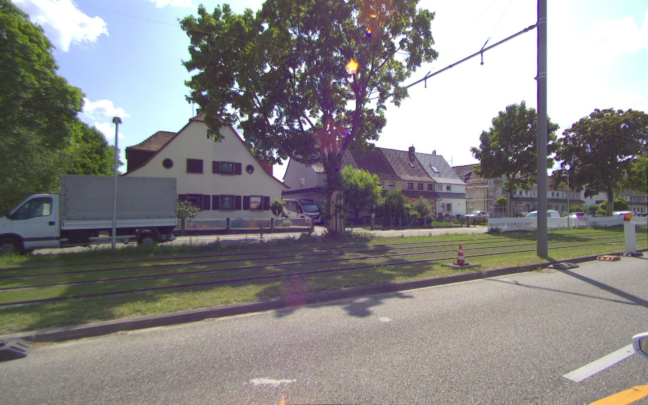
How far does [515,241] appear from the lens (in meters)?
15.8

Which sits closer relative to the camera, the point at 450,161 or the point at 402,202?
the point at 402,202

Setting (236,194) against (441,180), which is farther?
(441,180)

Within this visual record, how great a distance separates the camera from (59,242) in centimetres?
1200

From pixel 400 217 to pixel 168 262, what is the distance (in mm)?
24167

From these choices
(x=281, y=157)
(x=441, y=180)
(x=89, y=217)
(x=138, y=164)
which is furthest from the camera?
(x=441, y=180)

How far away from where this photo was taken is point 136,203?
12.9 meters

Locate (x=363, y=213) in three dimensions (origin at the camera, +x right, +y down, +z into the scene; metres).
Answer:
(4.49, 1.04, 39.89)

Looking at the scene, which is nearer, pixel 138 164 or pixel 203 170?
pixel 138 164

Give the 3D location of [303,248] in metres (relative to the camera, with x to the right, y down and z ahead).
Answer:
(-0.89, 1.64, 12.99)

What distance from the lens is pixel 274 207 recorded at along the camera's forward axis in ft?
94.7

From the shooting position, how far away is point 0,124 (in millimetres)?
10583

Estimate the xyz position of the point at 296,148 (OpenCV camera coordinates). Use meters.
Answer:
(-1.57, -2.82, 17.22)

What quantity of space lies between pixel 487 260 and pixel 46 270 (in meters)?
11.5

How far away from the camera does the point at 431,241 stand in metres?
16.2

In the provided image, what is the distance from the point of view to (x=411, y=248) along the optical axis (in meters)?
13.3

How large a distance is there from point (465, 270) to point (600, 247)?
338 inches

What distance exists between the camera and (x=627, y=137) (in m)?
33.5

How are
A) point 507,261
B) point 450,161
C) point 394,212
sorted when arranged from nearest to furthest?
1. point 507,261
2. point 394,212
3. point 450,161

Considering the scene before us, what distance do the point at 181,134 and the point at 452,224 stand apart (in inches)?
1056

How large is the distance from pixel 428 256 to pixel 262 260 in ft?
17.5

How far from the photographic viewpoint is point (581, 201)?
232ft

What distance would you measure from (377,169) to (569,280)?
121ft
